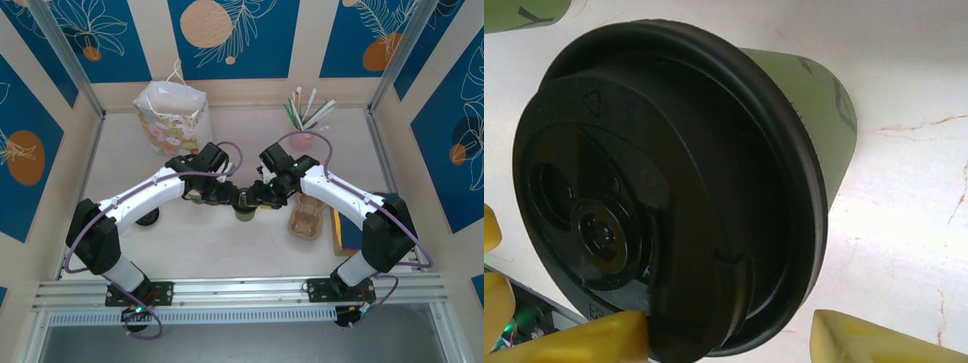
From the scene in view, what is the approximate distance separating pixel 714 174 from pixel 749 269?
19mm

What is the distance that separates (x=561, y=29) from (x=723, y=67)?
20.8 centimetres

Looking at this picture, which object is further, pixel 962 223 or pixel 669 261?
pixel 962 223

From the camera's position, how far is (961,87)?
14.8cm

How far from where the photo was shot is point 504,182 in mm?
332

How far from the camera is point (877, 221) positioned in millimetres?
181

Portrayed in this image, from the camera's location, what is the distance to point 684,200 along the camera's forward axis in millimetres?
71

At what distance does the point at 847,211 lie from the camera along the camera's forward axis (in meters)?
0.187

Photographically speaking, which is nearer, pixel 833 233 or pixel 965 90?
pixel 965 90

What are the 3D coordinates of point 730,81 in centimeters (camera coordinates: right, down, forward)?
(0.1, -1.9, 7.4)

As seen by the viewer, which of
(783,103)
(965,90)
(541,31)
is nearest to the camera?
(783,103)

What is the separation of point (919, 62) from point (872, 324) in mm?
114

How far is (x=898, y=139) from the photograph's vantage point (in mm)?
165

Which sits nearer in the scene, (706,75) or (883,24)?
(706,75)

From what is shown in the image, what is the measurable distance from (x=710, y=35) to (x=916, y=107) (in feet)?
0.372

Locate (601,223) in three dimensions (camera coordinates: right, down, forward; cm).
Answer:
(-2.8, 0.9, 8.5)

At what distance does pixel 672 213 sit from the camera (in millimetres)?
74

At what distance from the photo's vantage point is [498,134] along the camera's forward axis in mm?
313

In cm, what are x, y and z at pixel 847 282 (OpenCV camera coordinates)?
(6.4, 5.3, 20.0)

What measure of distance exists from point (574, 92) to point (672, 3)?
0.139m

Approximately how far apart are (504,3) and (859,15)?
158mm

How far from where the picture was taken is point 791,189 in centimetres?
7.5

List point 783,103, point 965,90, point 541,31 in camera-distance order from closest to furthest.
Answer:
point 783,103
point 965,90
point 541,31
